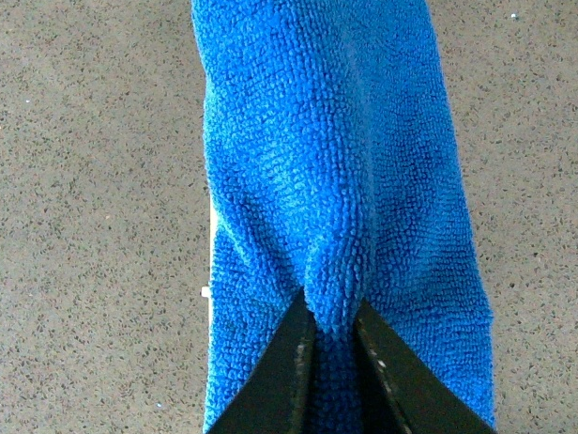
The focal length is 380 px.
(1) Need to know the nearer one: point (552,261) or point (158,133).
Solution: point (552,261)
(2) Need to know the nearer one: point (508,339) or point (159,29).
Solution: point (508,339)
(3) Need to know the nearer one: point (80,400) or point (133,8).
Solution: point (80,400)
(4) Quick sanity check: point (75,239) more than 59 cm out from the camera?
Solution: no
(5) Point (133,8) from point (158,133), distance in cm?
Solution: 11.7 cm
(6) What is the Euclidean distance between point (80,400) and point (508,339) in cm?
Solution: 28.3 cm
